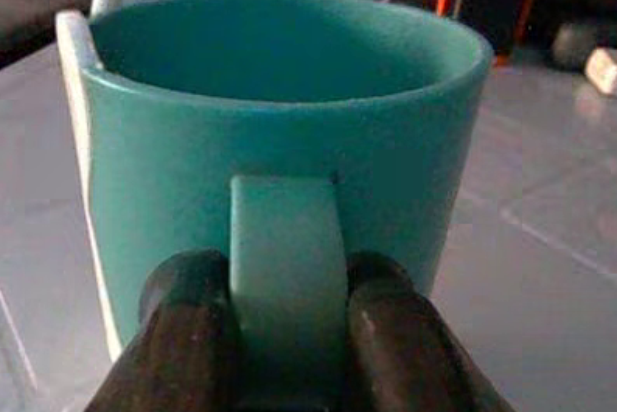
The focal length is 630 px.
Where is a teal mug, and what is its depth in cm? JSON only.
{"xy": [280, 129], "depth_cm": 9.0}
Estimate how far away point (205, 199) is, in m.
0.098
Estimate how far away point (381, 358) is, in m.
0.067
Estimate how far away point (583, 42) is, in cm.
48.8
